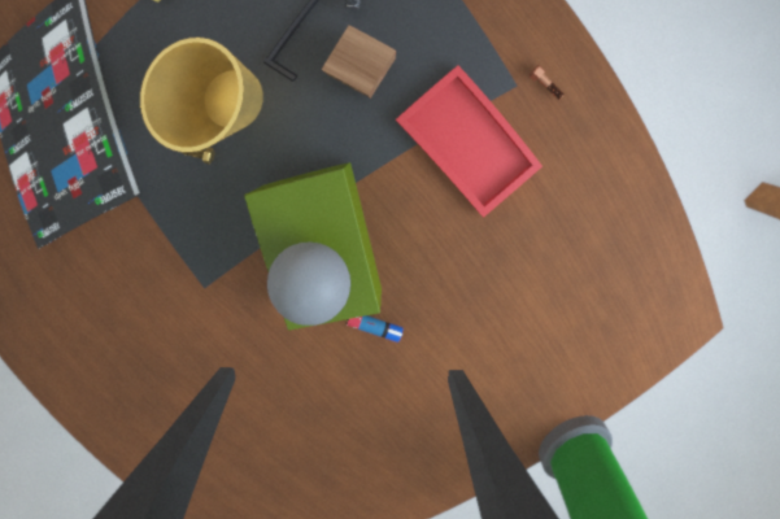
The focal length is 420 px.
- Looking at the image, is the cup situated on the gripper's left or right? Answer in a sentence.
- The cup lies to the gripper's left.
- Move the jaws to point at the block at column 360, row 61: how far each way? Answer in a sentence.
- The planar move that aligns the end effector with the block at column 360, row 61 is 7 millimetres to the right and 144 millimetres up.
- how do i move the hand so it points straight at the box at column 322, row 222, left/right and up/down
Answer in a sentence.
- To center the box at column 322, row 222 on the tool axis, the gripper moves 21 millimetres to the left and 29 millimetres up.
- From the camera, how far is the bolt at column 545, row 81? Answer in a sentence.
- Relative to the camera, the bolt at column 545, row 81 sits at a depth of 286 millimetres.
- In a straight line, how far is the ball from the fingertips? Answer in a sentence.
- The ball is located 103 millimetres from the end effector's fingertips.
- Please find the distance between the tray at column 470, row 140 and the gripper's fingertips. Answer in a sentence.
- The gap between the jaw tips and the tray is about 233 millimetres.
